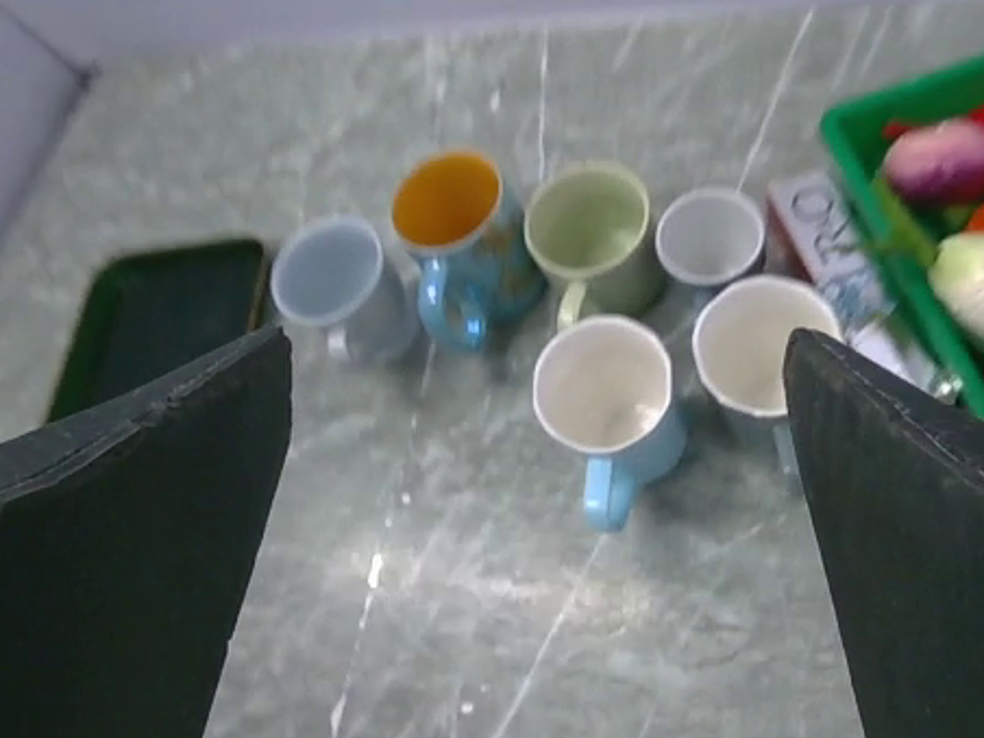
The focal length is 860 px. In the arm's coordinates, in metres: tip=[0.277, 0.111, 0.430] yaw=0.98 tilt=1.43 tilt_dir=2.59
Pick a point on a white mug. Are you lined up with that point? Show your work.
White mug: at (747, 325)
Spot straight below the gripper: (757, 642)
Error right in the picture ~ 0.020 m
Error up in the picture ~ 0.158 m
Picture right, in the arm's axes = (cos(yaw), sin(yaw)) = (cos(0.98), sin(0.98)) = (0.557, 0.830)
Picture up, in the arm's axes = (-sin(yaw), cos(yaw)) = (-0.830, 0.557)
Move = error right * picture right + error up * picture up = 0.020 * (0.557, 0.830) + 0.158 * (-0.830, 0.557) = (-0.120, 0.105) m
Target = tip + move = (0.277, 0.111) + (-0.120, 0.105) = (0.157, 0.216) m
Distance to move = sqrt((-0.120)**2 + 0.105**2) = 0.159 m
Lined up (within 0.02 m)? 0.159 >= 0.02, so no
